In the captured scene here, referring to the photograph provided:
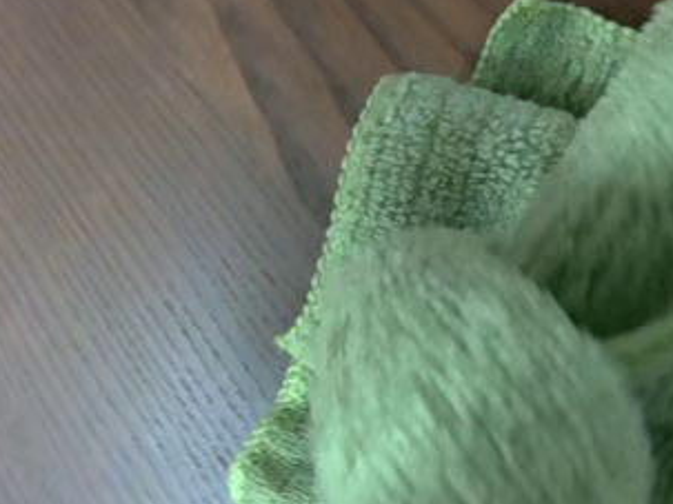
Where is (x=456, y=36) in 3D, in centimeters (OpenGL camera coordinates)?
(2.5, 4.5, -14.8)

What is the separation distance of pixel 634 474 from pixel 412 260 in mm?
31

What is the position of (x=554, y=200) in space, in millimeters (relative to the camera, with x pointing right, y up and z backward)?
(31, 7, -99)

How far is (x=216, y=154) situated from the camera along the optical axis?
0.178 meters

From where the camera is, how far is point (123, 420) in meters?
0.192

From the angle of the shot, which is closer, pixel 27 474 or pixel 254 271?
pixel 254 271

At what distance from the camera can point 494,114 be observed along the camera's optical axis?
11.8 centimetres

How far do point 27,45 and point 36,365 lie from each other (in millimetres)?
87

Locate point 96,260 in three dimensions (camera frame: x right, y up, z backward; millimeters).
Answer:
(-61, -2, -197)

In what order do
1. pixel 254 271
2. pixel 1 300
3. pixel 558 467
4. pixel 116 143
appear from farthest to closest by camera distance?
pixel 1 300, pixel 116 143, pixel 254 271, pixel 558 467

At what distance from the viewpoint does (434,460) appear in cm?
6.7

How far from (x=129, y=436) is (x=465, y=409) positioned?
14.2 centimetres

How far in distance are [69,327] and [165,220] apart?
0.042 meters

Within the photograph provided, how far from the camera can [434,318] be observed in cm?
7.4

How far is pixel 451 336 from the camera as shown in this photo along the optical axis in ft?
0.236

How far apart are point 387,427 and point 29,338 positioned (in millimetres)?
162

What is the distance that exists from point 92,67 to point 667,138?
15.4cm

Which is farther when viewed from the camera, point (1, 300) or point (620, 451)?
point (1, 300)

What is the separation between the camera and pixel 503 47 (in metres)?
0.129

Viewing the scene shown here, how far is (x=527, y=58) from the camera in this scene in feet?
0.415

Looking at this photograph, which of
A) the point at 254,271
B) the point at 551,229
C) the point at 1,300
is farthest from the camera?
the point at 1,300

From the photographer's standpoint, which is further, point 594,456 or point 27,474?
point 27,474

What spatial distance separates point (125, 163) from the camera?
192 mm
